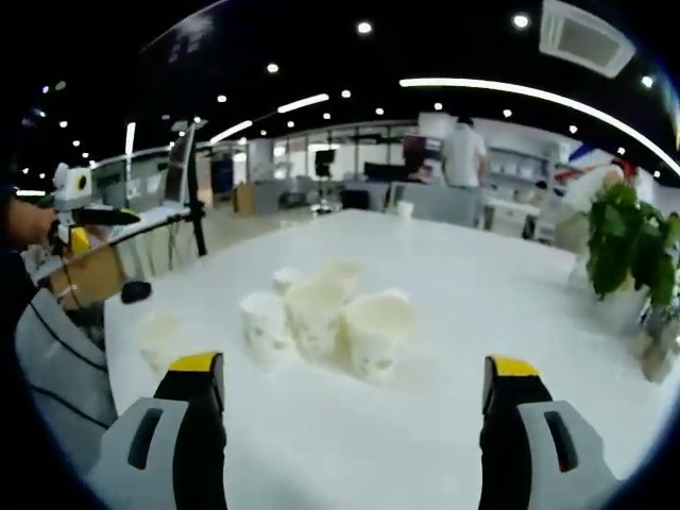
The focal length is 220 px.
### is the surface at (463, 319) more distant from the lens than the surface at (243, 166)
no

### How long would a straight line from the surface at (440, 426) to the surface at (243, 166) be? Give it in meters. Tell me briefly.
About 6.432 m apart.

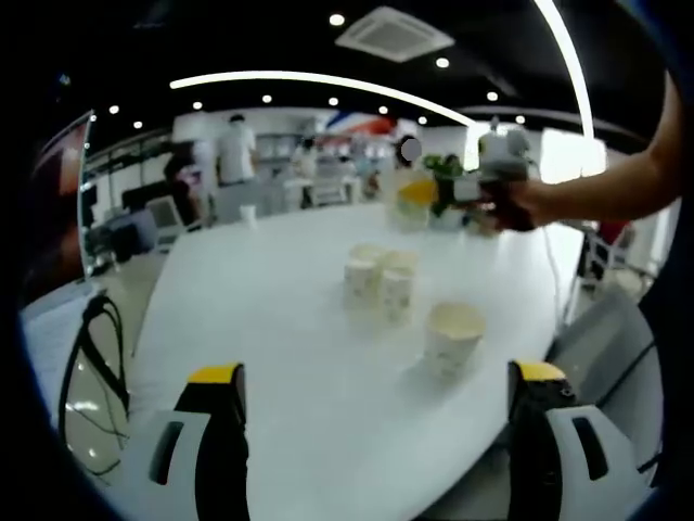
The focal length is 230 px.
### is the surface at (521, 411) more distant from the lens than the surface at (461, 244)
no

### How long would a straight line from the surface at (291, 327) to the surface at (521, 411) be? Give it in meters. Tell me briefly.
About 0.353 m apart.

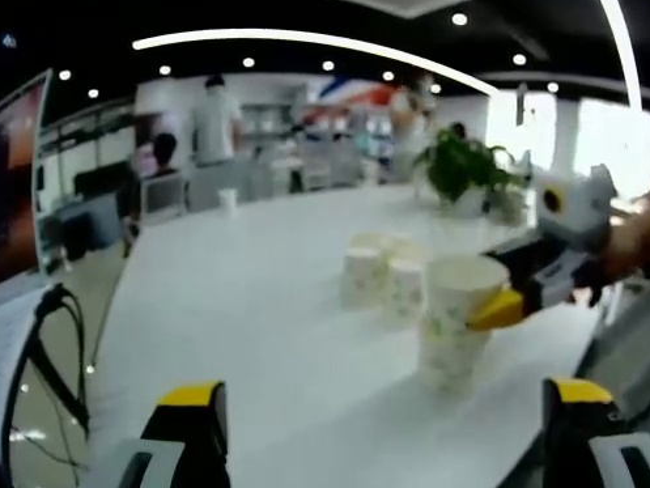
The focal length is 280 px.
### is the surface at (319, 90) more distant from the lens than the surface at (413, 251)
yes

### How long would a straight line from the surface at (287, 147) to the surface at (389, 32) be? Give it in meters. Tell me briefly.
About 2.569 m apart.

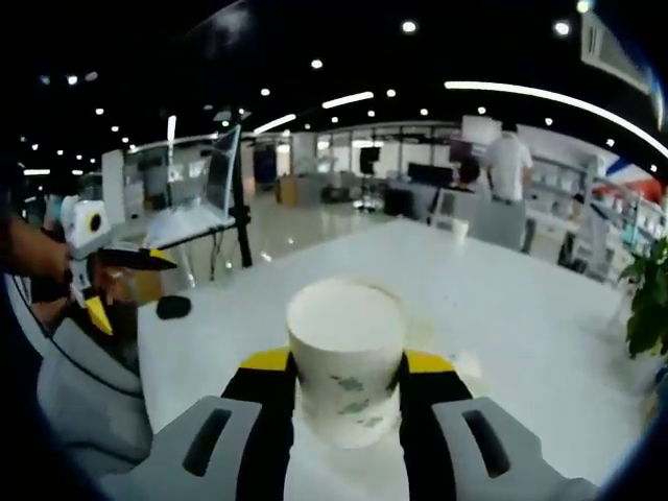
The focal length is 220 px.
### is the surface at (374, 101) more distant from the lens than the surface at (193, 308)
yes

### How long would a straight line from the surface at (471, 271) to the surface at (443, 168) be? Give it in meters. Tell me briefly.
About 4.804 m apart.

